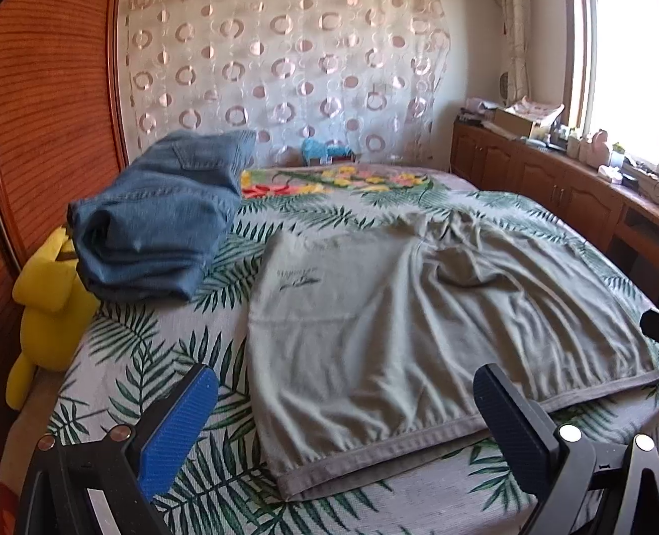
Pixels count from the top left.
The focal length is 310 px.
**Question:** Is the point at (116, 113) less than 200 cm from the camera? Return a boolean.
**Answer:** true

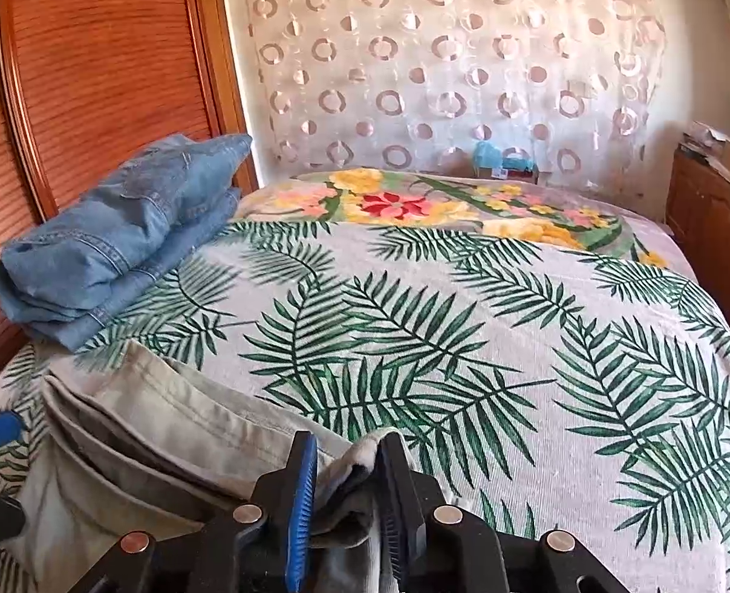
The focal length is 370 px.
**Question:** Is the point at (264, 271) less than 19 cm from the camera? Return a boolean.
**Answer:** false

